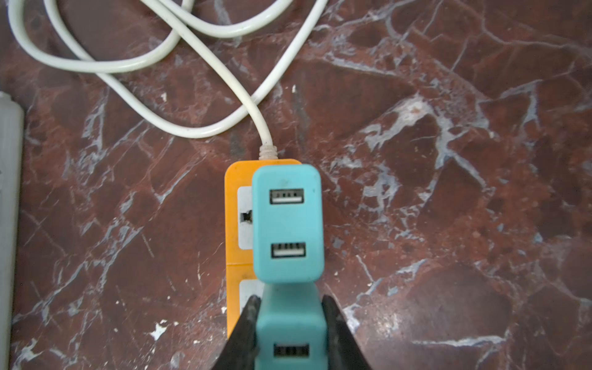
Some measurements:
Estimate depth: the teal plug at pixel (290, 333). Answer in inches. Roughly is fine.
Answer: Around 3 inches.
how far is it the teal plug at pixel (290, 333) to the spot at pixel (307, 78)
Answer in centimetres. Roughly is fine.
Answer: Around 15 centimetres.
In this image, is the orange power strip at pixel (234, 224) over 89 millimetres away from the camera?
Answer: Yes.
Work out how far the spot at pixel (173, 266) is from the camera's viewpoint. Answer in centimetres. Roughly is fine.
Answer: Around 16 centimetres.
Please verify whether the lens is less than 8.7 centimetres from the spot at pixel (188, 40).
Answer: No.
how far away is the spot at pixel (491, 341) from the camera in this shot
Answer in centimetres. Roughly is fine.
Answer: Around 14 centimetres.
